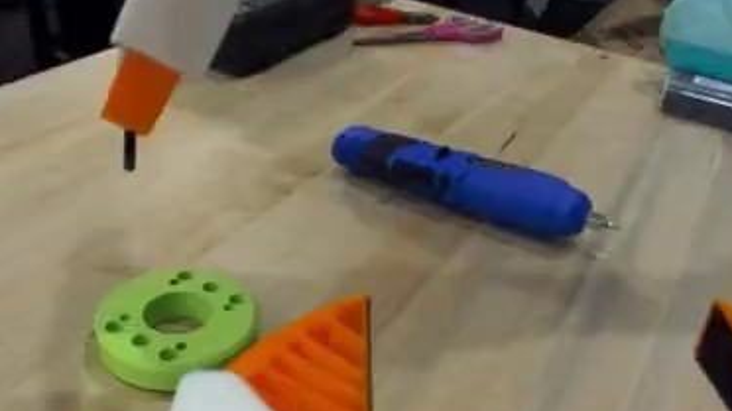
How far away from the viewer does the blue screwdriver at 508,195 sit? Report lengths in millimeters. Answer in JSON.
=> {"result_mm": 519}
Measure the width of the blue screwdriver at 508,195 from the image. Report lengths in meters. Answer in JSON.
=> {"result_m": 0.043}
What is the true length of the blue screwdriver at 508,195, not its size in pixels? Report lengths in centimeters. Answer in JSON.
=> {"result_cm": 22.8}
